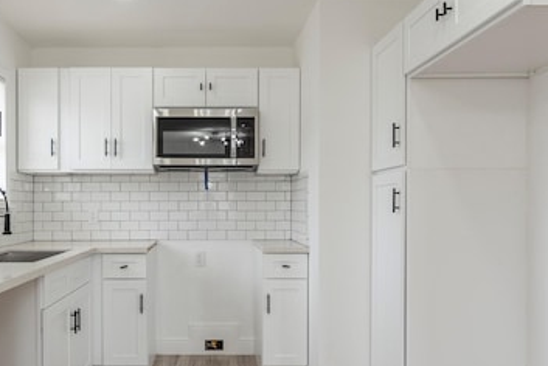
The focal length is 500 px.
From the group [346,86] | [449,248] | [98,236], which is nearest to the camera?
[449,248]

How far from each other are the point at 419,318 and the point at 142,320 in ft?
5.78

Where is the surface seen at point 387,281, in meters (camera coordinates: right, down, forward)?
(0.63, 0.57, 2.98)

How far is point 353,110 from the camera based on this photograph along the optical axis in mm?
3279

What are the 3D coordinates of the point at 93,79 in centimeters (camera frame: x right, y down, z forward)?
(-136, -78, 361)

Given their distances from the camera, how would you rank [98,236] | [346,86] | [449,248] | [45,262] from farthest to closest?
[98,236], [346,86], [449,248], [45,262]

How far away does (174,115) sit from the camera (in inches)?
140

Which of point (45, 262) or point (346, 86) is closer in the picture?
point (45, 262)

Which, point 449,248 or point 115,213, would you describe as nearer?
point 449,248

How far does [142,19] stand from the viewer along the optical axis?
339cm

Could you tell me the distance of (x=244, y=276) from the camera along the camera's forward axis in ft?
13.3

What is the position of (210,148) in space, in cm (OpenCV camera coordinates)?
(-47, -25, 359)

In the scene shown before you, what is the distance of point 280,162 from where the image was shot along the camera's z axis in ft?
12.3

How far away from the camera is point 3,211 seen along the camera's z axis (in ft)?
10.5

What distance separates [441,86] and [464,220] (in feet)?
2.33

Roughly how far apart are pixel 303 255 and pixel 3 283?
206 cm

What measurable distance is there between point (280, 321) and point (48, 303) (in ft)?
5.29

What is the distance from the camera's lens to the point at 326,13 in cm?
329

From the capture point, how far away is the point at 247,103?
3.74 metres

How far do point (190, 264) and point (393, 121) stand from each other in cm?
199

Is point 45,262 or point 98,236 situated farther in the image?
point 98,236

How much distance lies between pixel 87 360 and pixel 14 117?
1879mm

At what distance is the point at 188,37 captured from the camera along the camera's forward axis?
383cm
